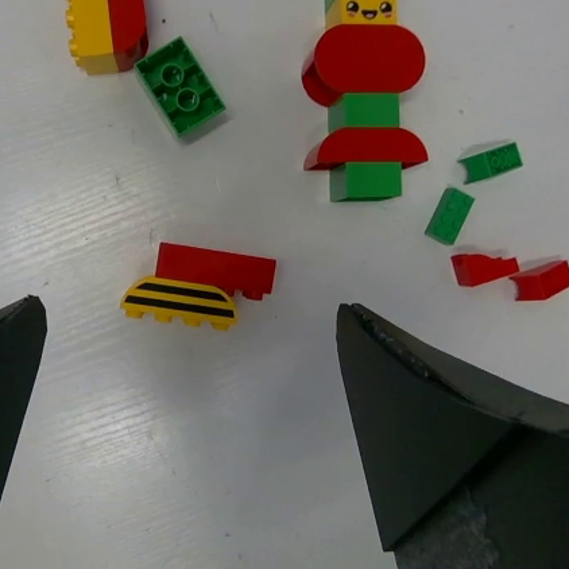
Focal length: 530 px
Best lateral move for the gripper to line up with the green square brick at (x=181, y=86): left.
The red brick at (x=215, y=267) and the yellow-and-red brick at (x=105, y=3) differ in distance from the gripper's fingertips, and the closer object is the red brick.
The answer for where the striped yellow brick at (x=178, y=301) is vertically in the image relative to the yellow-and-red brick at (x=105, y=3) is down.
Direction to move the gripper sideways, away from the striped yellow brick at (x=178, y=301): right.
